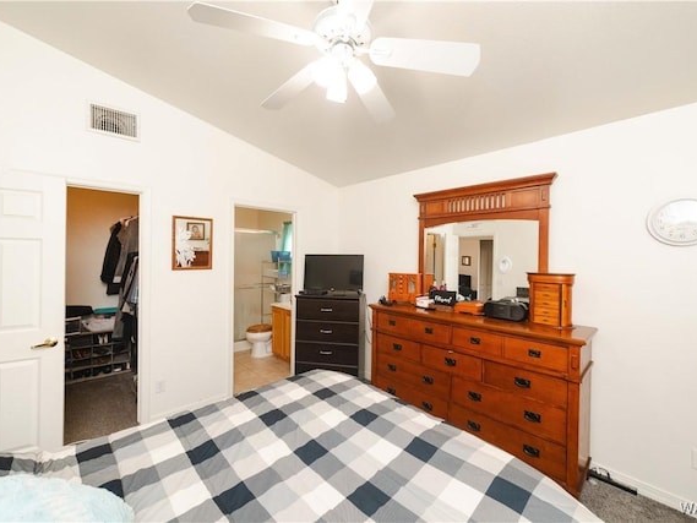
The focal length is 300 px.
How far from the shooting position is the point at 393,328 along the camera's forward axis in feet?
8.53

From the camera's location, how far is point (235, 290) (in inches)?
180

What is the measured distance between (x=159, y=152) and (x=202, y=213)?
0.59 m

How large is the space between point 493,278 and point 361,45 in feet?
6.46

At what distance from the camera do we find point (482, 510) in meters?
0.90

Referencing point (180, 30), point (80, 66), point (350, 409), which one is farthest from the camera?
point (80, 66)

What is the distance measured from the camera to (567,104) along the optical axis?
1.80m

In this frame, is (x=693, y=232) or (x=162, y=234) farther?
(x=162, y=234)

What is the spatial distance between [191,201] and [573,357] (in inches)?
122

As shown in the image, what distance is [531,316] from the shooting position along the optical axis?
207 centimetres

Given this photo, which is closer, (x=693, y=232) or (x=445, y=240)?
(x=693, y=232)

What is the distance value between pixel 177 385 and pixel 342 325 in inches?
61.8

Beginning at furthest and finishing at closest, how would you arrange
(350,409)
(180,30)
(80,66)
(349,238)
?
(349,238), (80,66), (180,30), (350,409)

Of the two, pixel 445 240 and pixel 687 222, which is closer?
pixel 687 222

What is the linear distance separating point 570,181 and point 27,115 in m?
3.72

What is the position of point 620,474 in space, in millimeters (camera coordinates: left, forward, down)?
(-1723, 1864, 1347)

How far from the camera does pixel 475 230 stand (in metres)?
2.59

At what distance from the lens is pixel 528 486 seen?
0.97 meters

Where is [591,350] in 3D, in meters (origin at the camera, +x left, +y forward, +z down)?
(-1.63, 1.98, 0.60)

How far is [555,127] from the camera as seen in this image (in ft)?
6.70

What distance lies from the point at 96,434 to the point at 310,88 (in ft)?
10.1

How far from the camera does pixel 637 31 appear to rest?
1.29 meters

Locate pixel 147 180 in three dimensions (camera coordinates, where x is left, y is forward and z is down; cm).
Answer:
(166, 255, -67)
